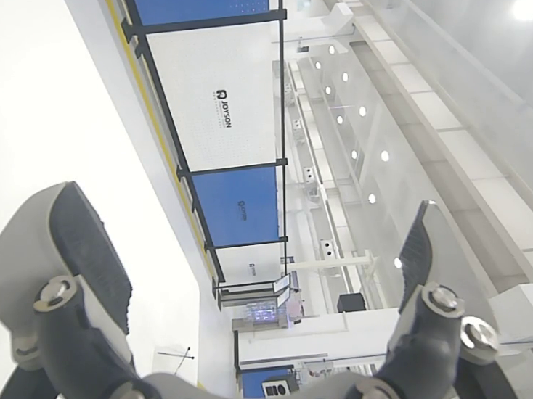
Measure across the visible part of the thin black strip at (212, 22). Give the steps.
Real span ≈ 105.0 cm
Endpoints: (132, 31), (286, 14)
Apparent span = √((286 − 132)² + (31 − 14)²) = 155 px
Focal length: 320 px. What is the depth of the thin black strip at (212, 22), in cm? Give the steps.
Depth = focal length × real span / apparent span = 320 × 105.0 / 155 = 216.8 cm
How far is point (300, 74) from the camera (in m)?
8.174
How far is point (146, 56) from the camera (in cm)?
230.7
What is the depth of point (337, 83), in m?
7.587
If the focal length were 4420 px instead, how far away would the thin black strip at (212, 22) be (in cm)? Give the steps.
Depth = focal length × real span / apparent span = 4420 × 105.0 / 155 = 2994.2 cm
